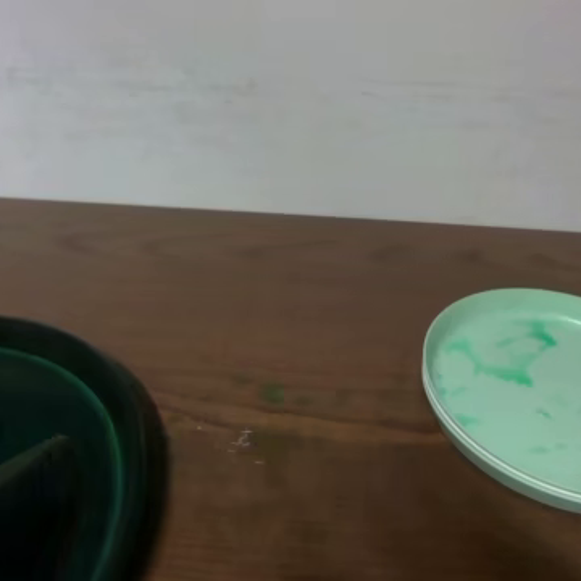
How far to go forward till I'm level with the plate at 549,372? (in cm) 24
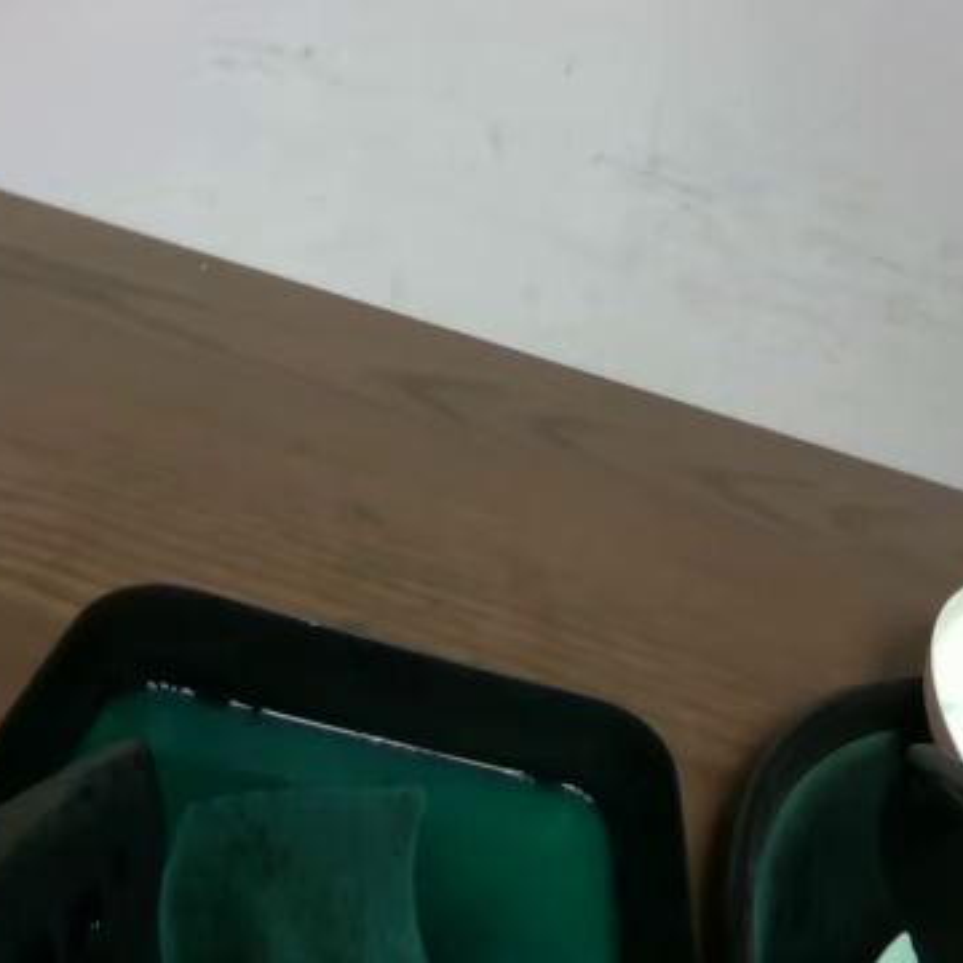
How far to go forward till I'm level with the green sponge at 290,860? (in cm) 8
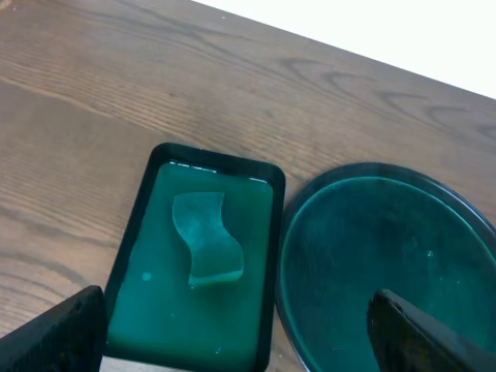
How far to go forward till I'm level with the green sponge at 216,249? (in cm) 27
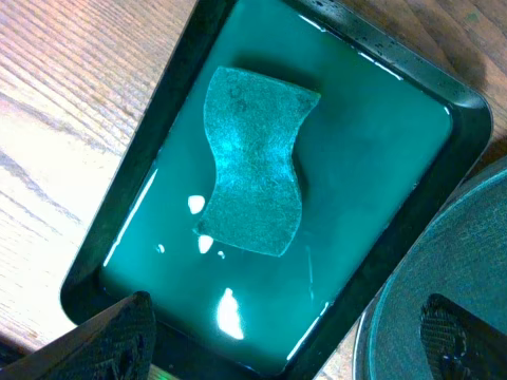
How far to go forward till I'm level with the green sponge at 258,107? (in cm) 14
